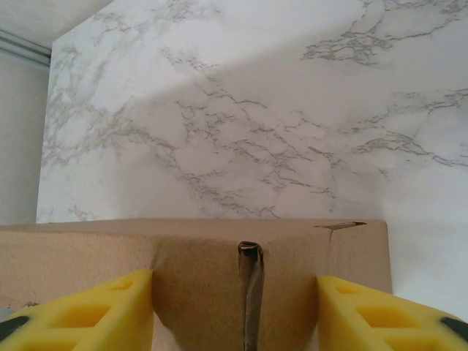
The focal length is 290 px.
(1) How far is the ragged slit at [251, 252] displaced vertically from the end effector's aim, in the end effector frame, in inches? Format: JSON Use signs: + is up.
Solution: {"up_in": 0.9}
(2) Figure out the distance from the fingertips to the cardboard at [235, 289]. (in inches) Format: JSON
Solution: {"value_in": 0.8}
